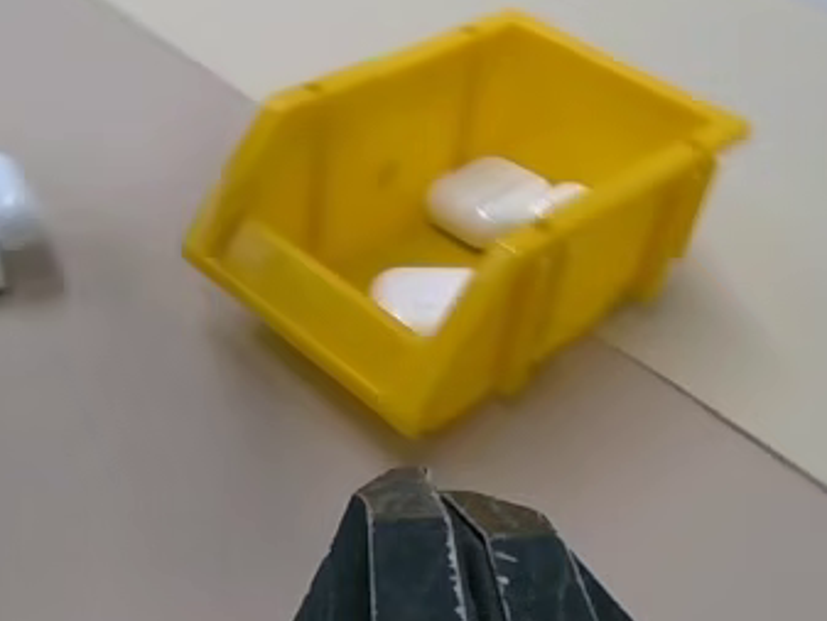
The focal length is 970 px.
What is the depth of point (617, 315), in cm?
38.0
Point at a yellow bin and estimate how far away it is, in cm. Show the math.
Location: (315, 207)
Endpoints: (270, 98), (617, 302)
Apparent size = √((617 − 270)² + (302 − 98)²) = 403 px
Actual size ≈ 14.8 cm
Distance from the camera = focal length × actual size ÷ apparent size = 970 × 14.8 ÷ 403 = 35.6 cm
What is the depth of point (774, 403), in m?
0.351
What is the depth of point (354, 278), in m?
0.377
